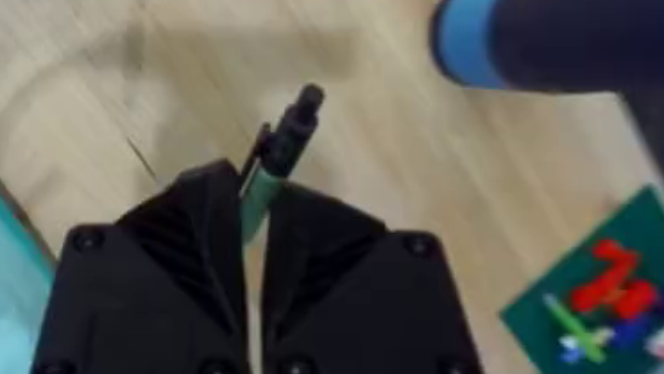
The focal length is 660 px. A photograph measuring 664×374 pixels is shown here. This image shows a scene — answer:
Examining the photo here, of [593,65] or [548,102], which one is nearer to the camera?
[593,65]

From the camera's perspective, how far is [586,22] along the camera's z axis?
1.196 feet

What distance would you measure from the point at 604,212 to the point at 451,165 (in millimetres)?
146

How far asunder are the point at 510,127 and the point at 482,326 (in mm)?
159

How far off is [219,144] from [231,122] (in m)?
0.02

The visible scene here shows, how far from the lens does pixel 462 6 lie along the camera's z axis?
448 millimetres

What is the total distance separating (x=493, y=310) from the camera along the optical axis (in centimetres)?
54.7

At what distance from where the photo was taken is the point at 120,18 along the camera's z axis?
0.41m

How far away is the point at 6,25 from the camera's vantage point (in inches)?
15.21

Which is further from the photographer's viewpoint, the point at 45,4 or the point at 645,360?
the point at 645,360

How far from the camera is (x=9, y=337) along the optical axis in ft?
1.15

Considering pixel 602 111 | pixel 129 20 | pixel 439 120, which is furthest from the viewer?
pixel 602 111

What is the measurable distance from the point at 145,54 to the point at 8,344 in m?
0.20

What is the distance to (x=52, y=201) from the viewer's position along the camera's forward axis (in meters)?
0.41

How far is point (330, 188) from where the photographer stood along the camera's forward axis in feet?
1.58

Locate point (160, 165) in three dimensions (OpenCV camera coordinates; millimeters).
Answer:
(-117, -14, 435)

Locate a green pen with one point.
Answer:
(281, 142)

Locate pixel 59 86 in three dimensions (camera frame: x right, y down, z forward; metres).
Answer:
(-0.176, -0.065, 0.404)
